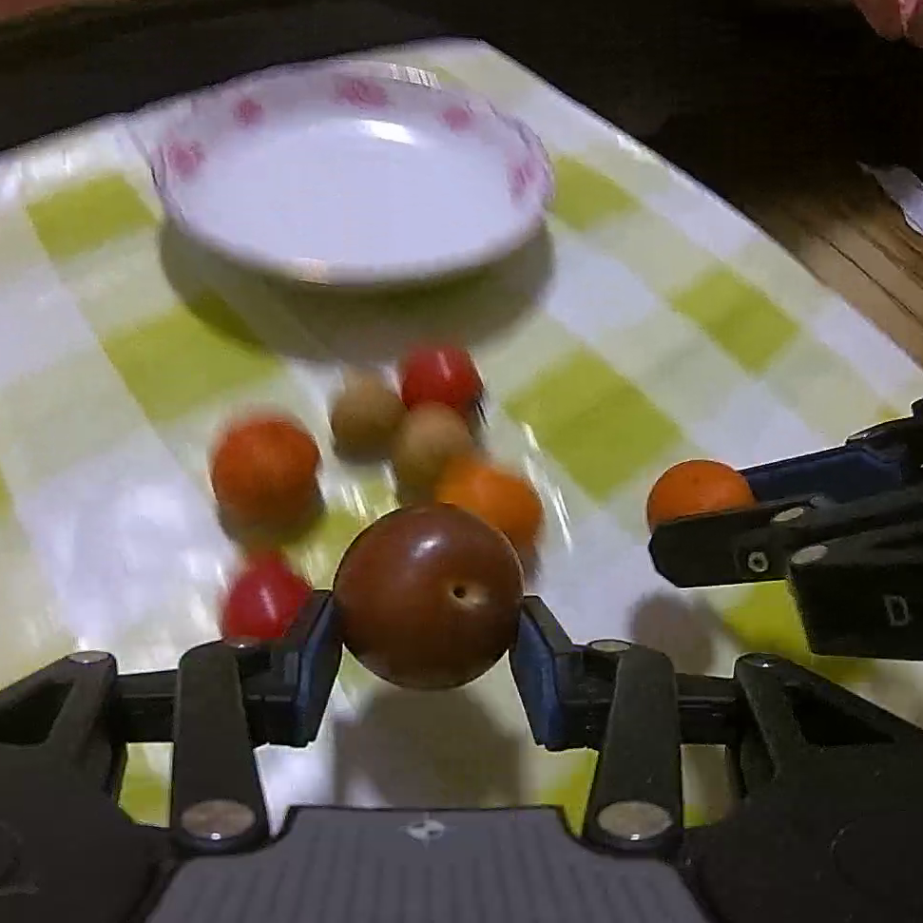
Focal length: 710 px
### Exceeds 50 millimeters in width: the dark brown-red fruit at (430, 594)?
No

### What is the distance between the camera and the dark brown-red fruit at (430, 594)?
About 5.2 inches from the camera.

